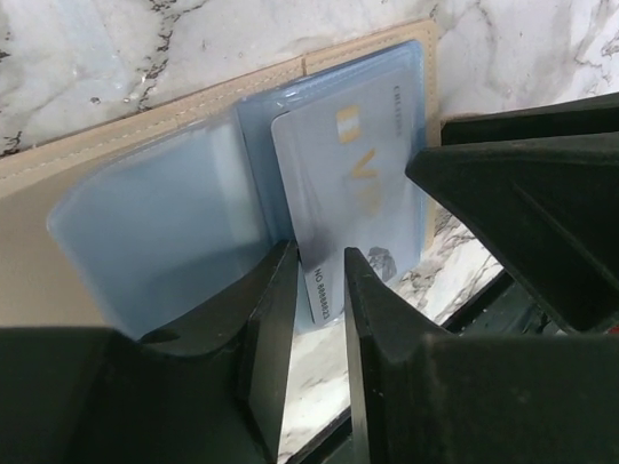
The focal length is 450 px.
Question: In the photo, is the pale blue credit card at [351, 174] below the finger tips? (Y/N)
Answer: N.

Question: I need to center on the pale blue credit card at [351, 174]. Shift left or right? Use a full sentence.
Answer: For alignment with the pale blue credit card at [351, 174], the direction of travel is right.

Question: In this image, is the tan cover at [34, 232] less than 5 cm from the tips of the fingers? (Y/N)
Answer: N

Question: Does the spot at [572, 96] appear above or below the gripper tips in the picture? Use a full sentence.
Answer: The spot at [572, 96] appears above the gripper tips in the picture.

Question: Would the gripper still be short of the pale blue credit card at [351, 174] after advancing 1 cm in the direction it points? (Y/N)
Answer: Y

